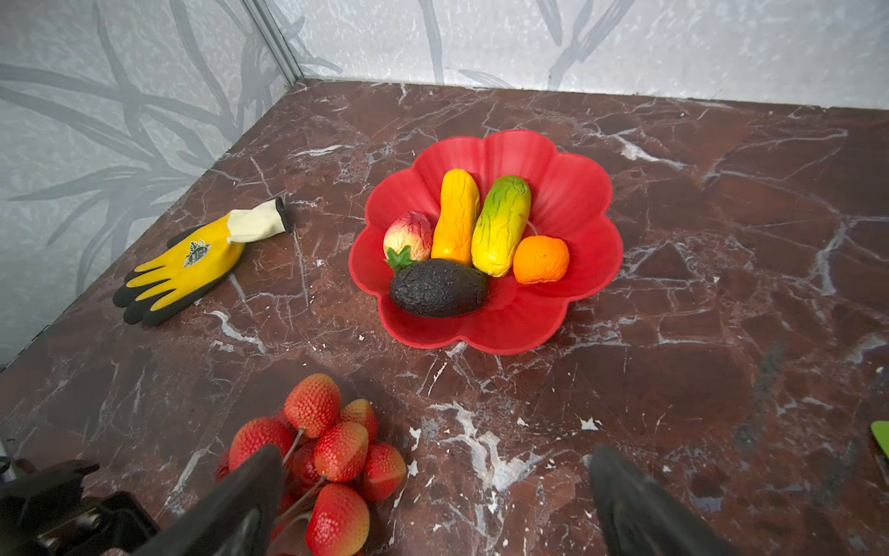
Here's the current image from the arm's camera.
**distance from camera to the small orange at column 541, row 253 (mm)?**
270 millimeters

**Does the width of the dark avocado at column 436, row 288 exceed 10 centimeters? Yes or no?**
no

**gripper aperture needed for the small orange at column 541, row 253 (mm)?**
47 millimeters

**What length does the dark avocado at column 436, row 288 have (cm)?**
9.0 centimeters

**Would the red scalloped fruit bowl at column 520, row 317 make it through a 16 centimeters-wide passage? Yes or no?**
no

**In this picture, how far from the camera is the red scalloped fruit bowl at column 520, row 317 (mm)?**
281 millimeters

